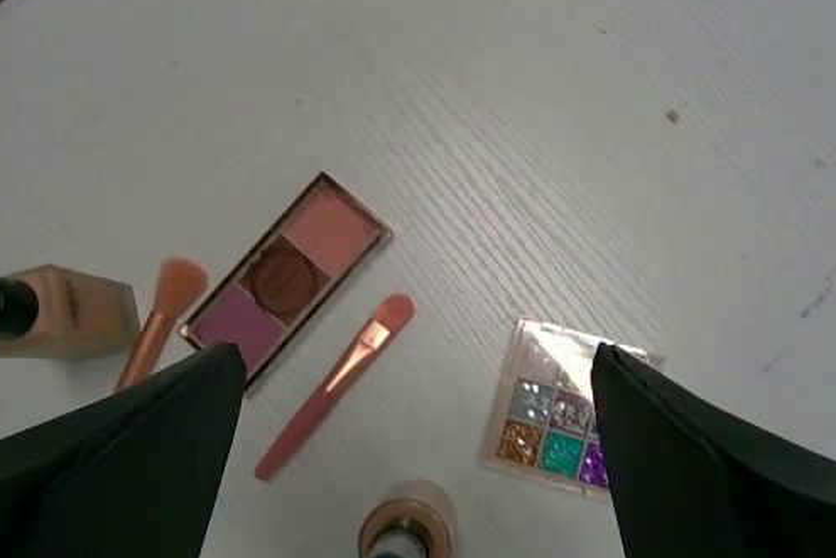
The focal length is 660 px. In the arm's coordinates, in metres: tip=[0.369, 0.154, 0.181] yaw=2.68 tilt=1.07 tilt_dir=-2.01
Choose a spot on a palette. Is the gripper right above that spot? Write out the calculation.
Palette: at (326, 235)
Spot straight below the gripper: (445, 386)
Error right in the image ≈ -0.058 m
Error up in the image ≈ 0.072 m
Image right, in the arm's axes = (cos(yaw), sin(yaw)) = (cos(2.68), sin(2.68)) = (-0.895, 0.445)
Image up, in the arm's axes = (-sin(yaw), cos(yaw)) = (-0.445, -0.895)
Move = error right × image right + error up × image up = -0.058 × (-0.895, 0.445) + 0.072 × (-0.445, -0.895) = (0.020, -0.090) m
Target = tip + move = (0.369, 0.154) + (0.020, -0.090) = (0.389, 0.064) m
Length of the move = √(0.020² + (-0.090)²) = 0.092 m
Lined up (within 0.02 m)? 0.092 ≥ 0.02, so no
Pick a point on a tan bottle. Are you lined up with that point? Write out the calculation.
Tan bottle: at (44, 311)
Spot straight below the gripper: (445, 386)
Error right in the image ≈ -0.157 m
Error up in the image ≈ 0.026 m
Image right, in the arm's axes = (cos(yaw), sin(yaw)) = (cos(2.68), sin(2.68)) = (-0.895, 0.445)
Image up, in the arm's axes = (-sin(yaw), cos(yaw)) = (-0.445, -0.895)
Move = error right × image right + error up × image up = -0.157 × (-0.895, 0.445) + 0.026 × (-0.445, -0.895) = (0.129, -0.093) m
Target = tip + move = (0.369, 0.154) + (0.129, -0.093) = (0.498, 0.061) m
Length of the move = √(0.129² + (-0.093)²) = 0.159 m
Lined up (within 0.02 m)? 0.159 ≥ 0.02, so no
